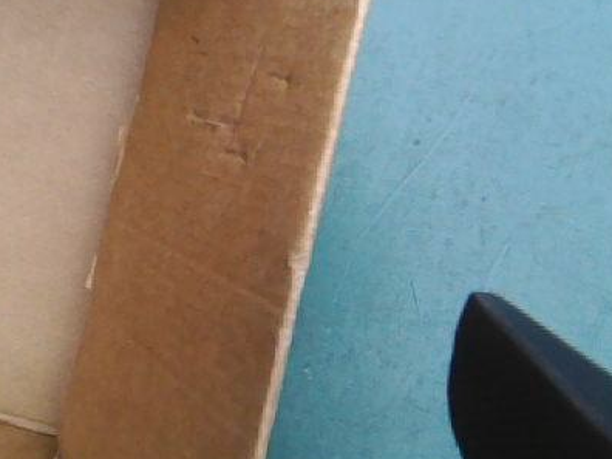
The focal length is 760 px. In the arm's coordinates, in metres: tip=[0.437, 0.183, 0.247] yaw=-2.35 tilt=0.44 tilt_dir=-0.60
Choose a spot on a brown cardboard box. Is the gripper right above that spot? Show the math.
Brown cardboard box: at (31, 68)
Spot straight below the gripper: (232, 293)
Error right in the picture ≈ -0.080 m
Error up in the picture ≈ 0.068 m
Picture right, in the arm's axes = (cos(yaw), sin(yaw)) = (cos(-2.35), sin(-2.35)) = (-0.703, -0.711)
Picture up, in the arm's axes = (-sin(yaw), cos(yaw)) = (0.711, -0.703)
Move = error right × picture right + error up × picture up = -0.080 × (-0.703, -0.711) + 0.068 × (0.711, -0.703) = (0.105, 0.009) m
New position = tip + move = (0.437, 0.183) + (0.105, 0.009) = (0.542, 0.192) m
Distance to move = √(0.105² + 0.009²) = 0.105 m
Lined up (within 0.02 m)? 0.105 ≥ 0.02, so no
